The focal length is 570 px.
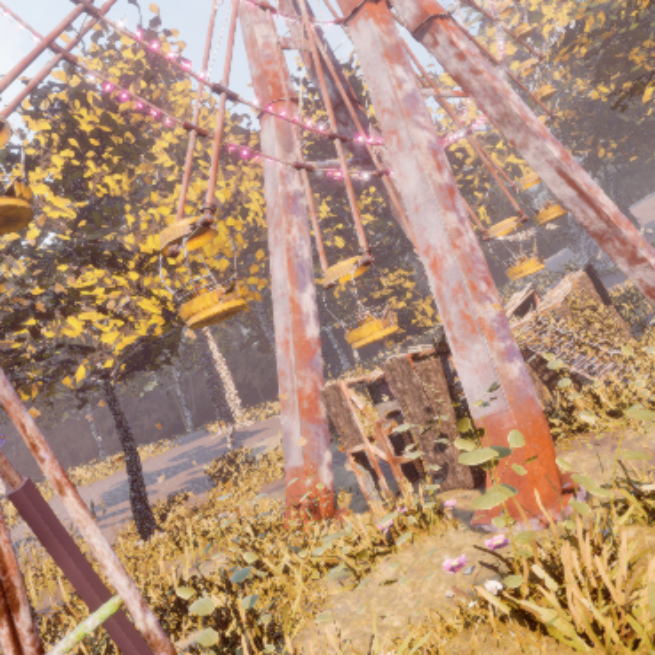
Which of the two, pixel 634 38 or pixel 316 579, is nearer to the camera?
pixel 316 579

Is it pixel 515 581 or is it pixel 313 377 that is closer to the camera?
pixel 515 581

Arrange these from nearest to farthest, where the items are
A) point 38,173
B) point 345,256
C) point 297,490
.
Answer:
point 297,490, point 38,173, point 345,256

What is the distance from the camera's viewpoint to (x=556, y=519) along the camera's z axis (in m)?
12.2

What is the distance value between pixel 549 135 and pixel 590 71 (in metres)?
47.9

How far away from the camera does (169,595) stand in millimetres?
16973

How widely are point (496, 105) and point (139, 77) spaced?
37.0 metres

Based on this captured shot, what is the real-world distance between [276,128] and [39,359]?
1280cm

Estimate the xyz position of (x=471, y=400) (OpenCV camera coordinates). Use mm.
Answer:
(3481, 1652, 14328)

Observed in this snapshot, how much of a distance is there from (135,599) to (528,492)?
453 inches

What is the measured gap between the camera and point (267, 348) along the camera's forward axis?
79.7 meters

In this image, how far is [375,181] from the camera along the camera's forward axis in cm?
2694

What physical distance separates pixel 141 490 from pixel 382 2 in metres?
21.5

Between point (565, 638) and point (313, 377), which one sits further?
point (313, 377)

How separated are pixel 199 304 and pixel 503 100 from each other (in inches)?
602

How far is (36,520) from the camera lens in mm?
3205

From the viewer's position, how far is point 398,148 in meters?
16.6

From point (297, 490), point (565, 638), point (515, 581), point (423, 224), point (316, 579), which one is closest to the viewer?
point (565, 638)

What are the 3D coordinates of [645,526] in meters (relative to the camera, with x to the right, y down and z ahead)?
(5.01, 3.04, 9.66)

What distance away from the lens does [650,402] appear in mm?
15397

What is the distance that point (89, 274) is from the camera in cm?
2164

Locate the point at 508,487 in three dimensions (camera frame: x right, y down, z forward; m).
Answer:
(2.52, 2.15, 8.44)

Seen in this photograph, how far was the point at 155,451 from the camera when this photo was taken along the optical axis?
2248 inches
